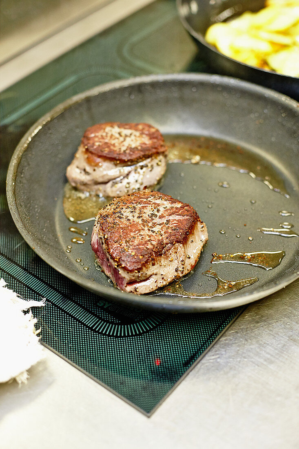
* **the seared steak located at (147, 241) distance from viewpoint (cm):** 47.3
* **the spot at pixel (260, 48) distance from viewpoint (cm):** 62.3
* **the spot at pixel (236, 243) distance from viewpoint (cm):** 51.4
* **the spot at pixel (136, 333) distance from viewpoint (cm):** 45.5
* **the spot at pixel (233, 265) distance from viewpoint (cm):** 49.6
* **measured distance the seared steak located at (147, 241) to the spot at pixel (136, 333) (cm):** 7.1
